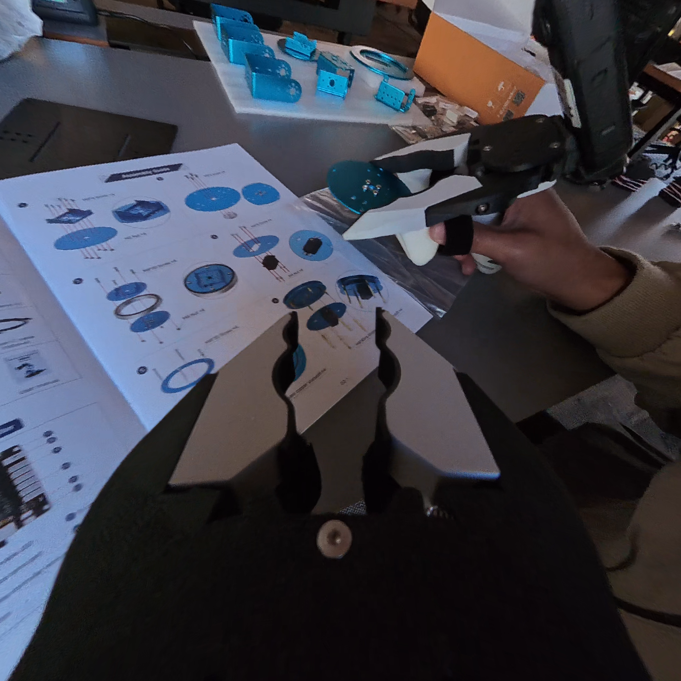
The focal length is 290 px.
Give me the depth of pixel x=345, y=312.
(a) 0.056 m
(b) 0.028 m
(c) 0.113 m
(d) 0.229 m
d
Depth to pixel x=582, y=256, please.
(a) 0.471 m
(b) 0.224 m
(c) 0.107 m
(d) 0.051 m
b
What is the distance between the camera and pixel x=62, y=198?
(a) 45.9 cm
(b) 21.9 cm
b
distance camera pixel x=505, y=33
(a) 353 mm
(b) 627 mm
b
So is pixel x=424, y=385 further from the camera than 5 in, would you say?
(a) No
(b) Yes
a
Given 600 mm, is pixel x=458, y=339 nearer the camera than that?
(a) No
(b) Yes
b
